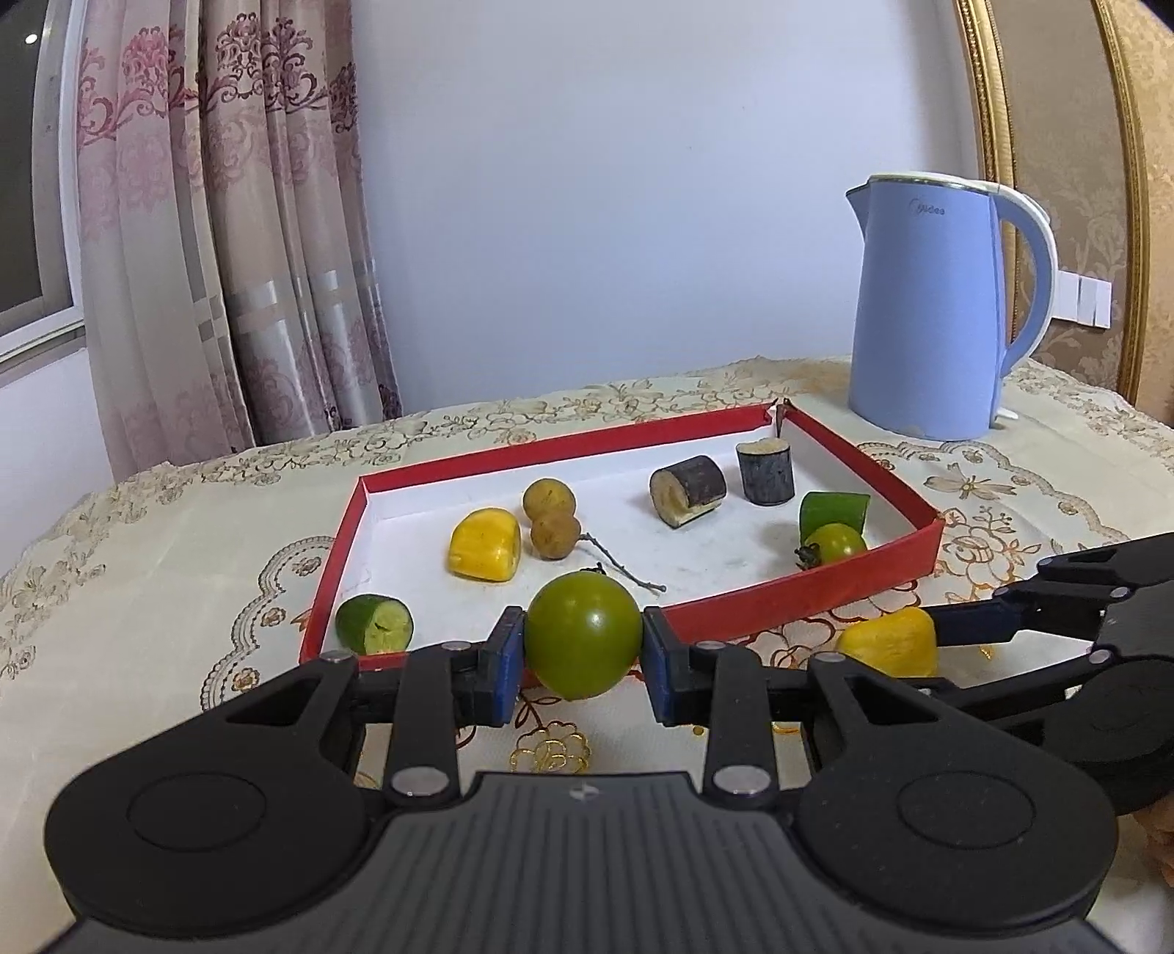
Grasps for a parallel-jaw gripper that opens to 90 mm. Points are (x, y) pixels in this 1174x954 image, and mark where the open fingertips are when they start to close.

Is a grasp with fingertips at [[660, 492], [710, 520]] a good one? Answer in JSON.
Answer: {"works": true}

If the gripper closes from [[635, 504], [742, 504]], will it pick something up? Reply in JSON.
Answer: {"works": true}

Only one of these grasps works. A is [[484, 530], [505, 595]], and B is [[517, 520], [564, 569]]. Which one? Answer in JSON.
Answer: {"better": "A", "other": "slips"}

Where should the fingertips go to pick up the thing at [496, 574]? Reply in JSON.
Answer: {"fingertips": [[444, 556], [535, 559]]}

